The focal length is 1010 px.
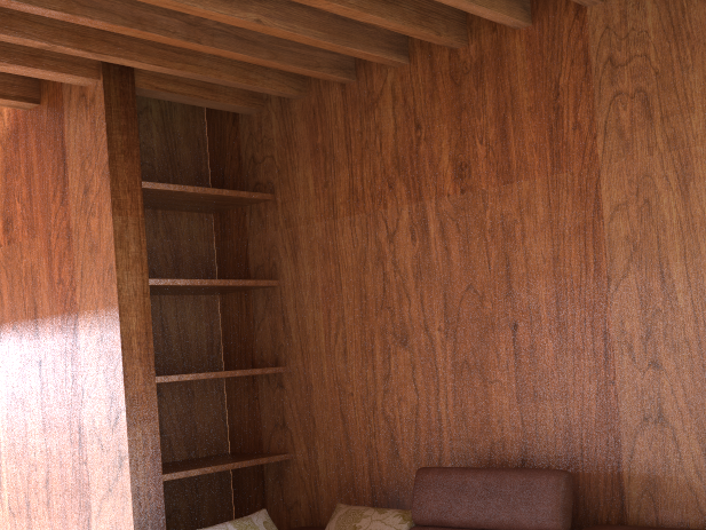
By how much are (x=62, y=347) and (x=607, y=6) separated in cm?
242

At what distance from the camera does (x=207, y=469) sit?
403 centimetres

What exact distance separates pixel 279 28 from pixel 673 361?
5.59ft

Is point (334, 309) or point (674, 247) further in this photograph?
point (334, 309)

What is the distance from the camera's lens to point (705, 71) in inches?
125

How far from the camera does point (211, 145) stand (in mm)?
4779

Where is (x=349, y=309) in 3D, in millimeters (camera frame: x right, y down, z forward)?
(-14, 185, 4176)

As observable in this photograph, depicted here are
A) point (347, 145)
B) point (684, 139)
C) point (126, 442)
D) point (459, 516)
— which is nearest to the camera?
point (684, 139)

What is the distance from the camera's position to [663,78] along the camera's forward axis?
3276mm

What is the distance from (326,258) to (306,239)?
144mm

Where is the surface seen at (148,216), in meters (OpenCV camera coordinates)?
(-0.90, -0.21, 4.50)

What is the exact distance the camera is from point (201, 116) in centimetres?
480

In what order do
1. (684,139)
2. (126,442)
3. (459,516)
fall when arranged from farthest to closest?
1. (126,442)
2. (459,516)
3. (684,139)

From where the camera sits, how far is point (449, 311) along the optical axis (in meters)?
3.83

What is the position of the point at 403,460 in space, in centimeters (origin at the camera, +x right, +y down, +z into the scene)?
(20, 77, 397)

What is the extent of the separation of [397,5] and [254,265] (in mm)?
1498

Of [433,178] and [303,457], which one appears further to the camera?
[303,457]

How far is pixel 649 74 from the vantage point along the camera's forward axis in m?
3.31

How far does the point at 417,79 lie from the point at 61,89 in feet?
4.61

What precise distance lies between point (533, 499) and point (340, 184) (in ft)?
5.19

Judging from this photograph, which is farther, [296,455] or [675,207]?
[296,455]

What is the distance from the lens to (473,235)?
3.76 meters

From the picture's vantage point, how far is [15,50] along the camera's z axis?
367 centimetres
